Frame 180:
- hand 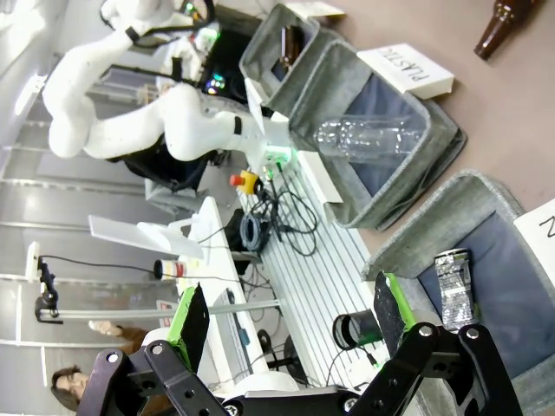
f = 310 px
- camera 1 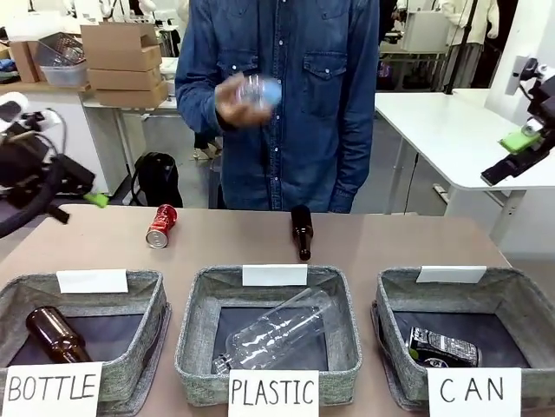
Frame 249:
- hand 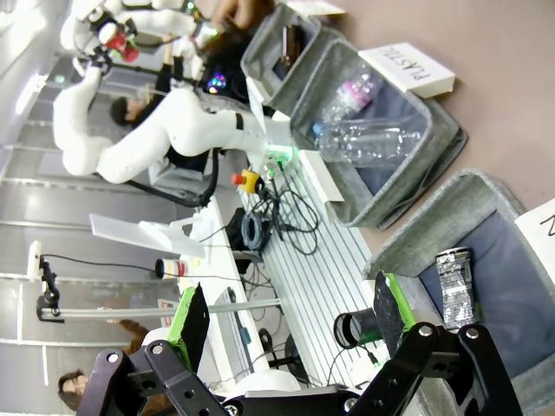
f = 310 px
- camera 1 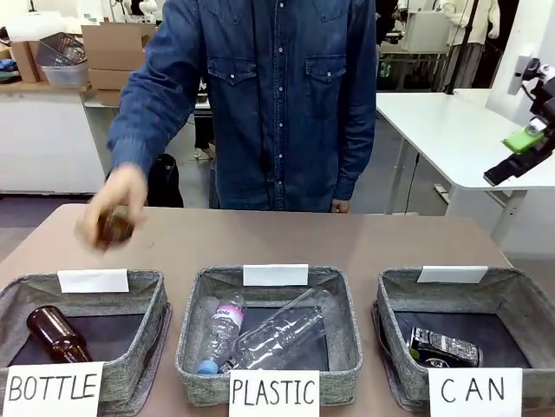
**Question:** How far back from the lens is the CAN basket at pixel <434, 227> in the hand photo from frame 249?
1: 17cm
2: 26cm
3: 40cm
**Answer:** 3

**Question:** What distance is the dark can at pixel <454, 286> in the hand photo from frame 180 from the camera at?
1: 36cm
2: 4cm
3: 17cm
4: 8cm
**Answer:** 1

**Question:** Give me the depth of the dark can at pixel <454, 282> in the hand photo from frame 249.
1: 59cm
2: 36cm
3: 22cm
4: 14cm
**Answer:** 2

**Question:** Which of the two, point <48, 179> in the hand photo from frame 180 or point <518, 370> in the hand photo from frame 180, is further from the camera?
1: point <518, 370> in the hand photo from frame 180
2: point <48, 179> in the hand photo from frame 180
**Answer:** 2

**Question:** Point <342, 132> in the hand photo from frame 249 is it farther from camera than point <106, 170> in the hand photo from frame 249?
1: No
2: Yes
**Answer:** 1

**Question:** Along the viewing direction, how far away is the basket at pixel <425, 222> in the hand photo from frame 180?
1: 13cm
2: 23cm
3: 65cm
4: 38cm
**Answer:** 4

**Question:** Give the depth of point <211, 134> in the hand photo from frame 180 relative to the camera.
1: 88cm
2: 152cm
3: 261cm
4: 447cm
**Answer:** 1

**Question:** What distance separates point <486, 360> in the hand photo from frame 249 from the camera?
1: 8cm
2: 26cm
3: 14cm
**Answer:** 1

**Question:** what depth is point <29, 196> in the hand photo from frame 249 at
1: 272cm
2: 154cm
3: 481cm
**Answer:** 1

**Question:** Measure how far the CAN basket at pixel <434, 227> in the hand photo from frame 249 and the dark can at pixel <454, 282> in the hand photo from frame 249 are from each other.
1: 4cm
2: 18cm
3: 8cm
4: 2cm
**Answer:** 3

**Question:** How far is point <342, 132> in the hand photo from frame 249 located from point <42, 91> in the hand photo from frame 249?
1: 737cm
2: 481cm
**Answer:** 2

